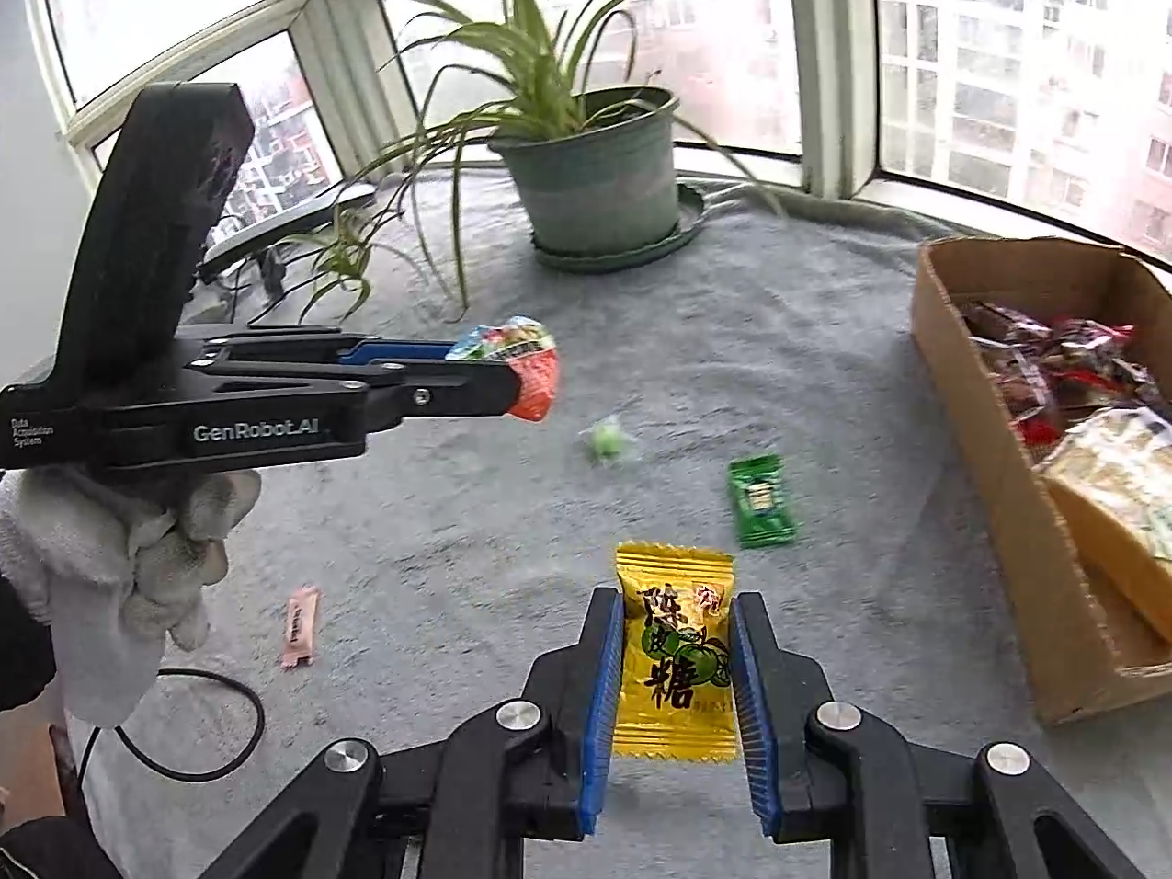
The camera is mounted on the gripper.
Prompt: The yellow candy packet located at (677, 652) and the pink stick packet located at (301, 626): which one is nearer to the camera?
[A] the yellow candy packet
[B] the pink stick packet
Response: A

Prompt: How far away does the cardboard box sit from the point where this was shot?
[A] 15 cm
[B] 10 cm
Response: A

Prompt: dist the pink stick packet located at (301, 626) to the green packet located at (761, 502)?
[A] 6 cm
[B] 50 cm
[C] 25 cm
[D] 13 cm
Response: C

